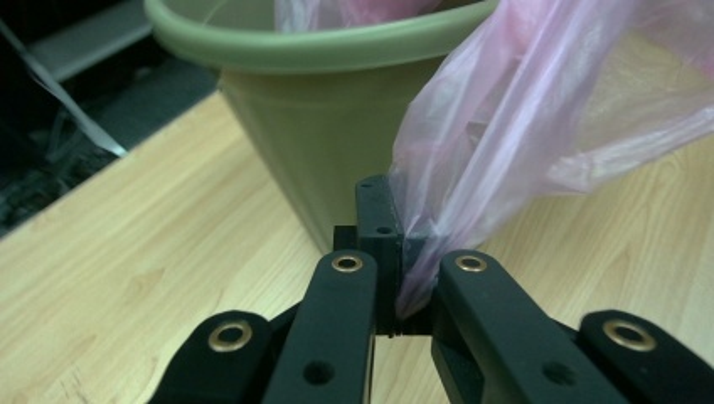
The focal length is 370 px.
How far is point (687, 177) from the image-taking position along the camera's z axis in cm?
29.3

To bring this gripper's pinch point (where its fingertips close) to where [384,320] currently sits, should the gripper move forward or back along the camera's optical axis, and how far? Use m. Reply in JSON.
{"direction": "back", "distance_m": 0.027}

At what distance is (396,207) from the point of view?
98 mm

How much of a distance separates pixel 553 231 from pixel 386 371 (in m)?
0.164

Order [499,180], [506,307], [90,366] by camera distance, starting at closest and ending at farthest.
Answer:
1. [506,307]
2. [499,180]
3. [90,366]

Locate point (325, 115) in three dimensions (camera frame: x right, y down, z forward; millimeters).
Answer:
(-12, -34, 141)

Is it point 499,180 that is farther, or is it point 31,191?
point 31,191

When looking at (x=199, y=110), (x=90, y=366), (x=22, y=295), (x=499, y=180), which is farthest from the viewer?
(x=199, y=110)

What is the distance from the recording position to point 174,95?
5.824 ft

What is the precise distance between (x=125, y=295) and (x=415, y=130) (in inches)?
11.86

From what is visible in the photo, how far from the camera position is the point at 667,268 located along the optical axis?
0.811ft

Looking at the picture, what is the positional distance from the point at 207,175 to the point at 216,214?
0.191 feet

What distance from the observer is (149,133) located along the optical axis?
1.592 metres

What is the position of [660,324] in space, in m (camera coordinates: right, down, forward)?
(0.190, 0.076, 0.226)

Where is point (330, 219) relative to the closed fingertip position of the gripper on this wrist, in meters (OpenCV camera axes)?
(-0.025, 0.003, 0.101)

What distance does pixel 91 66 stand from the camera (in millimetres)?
1716

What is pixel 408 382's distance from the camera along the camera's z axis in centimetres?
22.7

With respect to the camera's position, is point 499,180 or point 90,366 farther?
point 90,366

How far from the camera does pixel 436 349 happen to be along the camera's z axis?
0.082m

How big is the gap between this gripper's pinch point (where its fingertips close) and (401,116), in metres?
0.048

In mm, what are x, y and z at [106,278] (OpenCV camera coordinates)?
(-217, 66, 314)

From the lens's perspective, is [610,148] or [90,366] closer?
[610,148]

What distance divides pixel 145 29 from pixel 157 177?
1.706 meters

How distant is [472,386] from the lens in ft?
0.222

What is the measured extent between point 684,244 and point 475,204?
26.0cm

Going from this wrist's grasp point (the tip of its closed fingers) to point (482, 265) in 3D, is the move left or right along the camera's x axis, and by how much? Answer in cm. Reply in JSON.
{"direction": "right", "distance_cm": 1.7}

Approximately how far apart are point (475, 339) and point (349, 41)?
0.087 m
